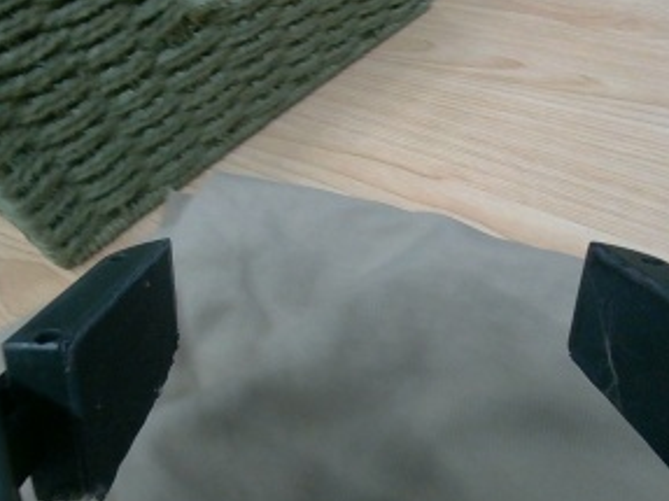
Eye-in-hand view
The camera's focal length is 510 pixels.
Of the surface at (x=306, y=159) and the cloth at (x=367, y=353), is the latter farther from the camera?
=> No.
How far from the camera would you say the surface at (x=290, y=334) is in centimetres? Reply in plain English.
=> The camera's distance to the surface at (x=290, y=334) comes out to 17.8 centimetres.
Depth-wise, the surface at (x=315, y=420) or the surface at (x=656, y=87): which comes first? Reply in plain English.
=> The surface at (x=315, y=420) and the surface at (x=656, y=87) differ in depth, and the closer of them is the surface at (x=315, y=420).
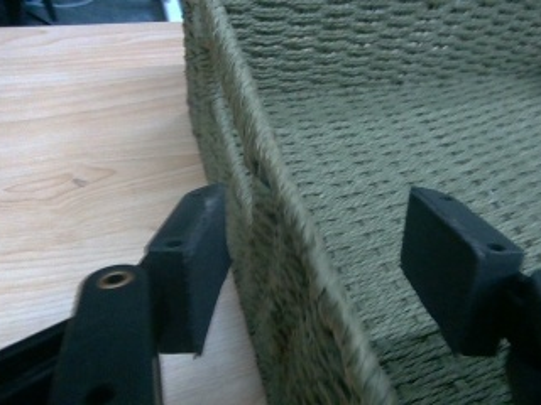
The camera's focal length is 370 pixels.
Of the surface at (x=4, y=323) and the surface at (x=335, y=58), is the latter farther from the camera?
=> Yes.
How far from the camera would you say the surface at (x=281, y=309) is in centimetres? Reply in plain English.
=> The camera's distance to the surface at (x=281, y=309) comes out to 11.2 centimetres.
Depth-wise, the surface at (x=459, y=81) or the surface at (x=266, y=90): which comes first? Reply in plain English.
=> The surface at (x=459, y=81) and the surface at (x=266, y=90) differ in depth, and the closer of them is the surface at (x=266, y=90).
